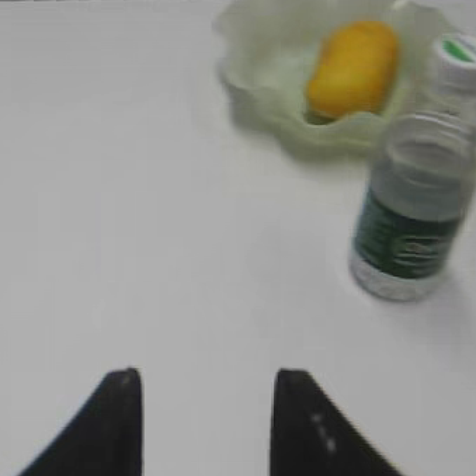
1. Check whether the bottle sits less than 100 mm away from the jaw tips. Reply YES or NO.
NO
